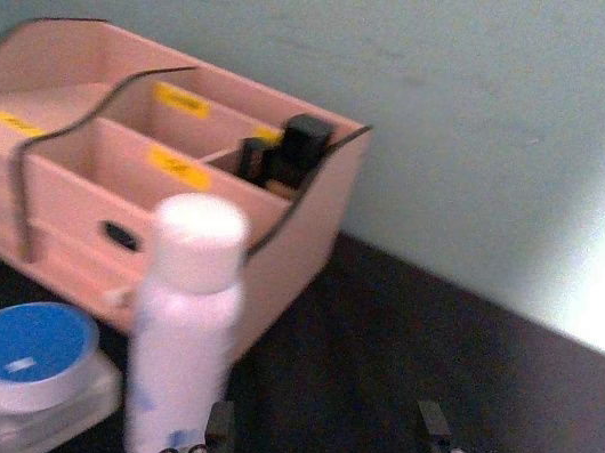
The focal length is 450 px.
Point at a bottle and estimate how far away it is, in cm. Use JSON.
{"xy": [188, 331], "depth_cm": 17.7}
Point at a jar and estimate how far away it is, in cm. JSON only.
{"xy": [32, 365], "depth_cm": 20.7}
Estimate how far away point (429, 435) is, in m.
0.145
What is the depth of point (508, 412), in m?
0.340
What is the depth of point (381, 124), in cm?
44.4
